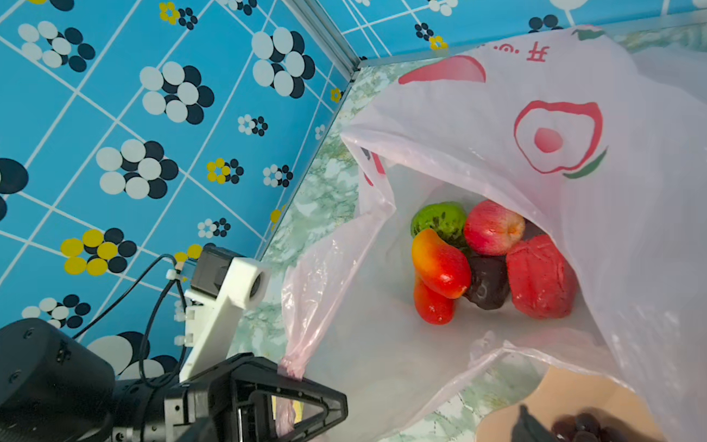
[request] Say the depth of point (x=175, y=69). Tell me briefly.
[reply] The depth of point (x=175, y=69) is 637 mm.
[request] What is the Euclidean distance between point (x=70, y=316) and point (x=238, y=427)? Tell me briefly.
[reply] The straight-line distance between point (x=70, y=316) and point (x=238, y=427) is 533 mm.
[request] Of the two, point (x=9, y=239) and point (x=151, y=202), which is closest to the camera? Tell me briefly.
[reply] Comparing point (x=9, y=239) and point (x=151, y=202), the smaller distance from the camera belongs to point (x=9, y=239).
